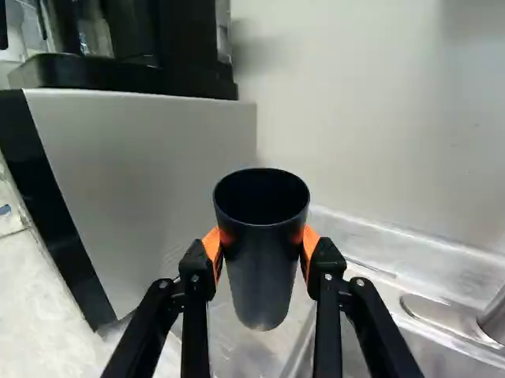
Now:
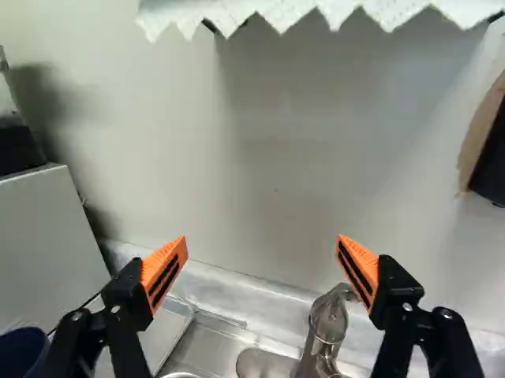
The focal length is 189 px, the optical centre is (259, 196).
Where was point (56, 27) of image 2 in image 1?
out of view
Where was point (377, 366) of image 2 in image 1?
on the gripper
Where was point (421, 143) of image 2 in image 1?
out of view
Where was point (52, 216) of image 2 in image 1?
[241, 142]
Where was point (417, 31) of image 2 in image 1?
out of view
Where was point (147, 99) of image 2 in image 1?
[343, 39]
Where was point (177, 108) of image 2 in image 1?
[376, 44]
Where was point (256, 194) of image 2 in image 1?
[448, 131]
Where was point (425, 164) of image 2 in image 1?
out of view
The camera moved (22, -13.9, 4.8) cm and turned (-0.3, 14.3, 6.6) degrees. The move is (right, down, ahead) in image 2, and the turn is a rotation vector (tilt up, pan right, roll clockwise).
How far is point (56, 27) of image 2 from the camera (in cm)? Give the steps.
Match in image 1: out of view, so can't triangulate
Depth ≈ 31.8 cm
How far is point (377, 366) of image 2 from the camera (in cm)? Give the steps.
Match in image 1: it moves with the camera, so can't triangulate
Depth ≈ 7.8 cm
